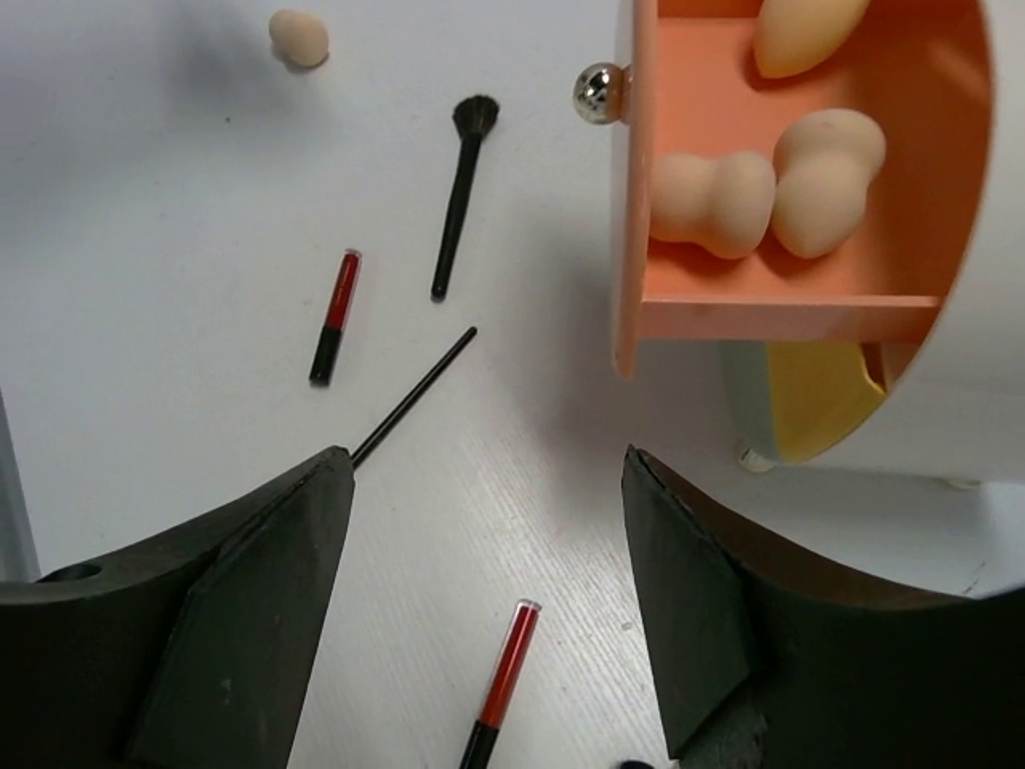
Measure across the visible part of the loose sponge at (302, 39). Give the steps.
Real span ≈ 4.8 cm
Edge pixels: (271, 39), (327, 39)
Apparent span = 327 - 271 = 56 px
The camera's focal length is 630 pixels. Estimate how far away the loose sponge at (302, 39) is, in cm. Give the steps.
Distance from the camera = focal length * real span / apparent span = 630 * 4.8 / 56 = 54.0 cm
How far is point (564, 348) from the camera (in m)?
0.43
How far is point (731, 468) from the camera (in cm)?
39.3
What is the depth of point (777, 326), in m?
0.22
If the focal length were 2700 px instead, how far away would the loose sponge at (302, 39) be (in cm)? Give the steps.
Distance from the camera = focal length * real span / apparent span = 2700 * 4.8 / 56 = 231.4 cm
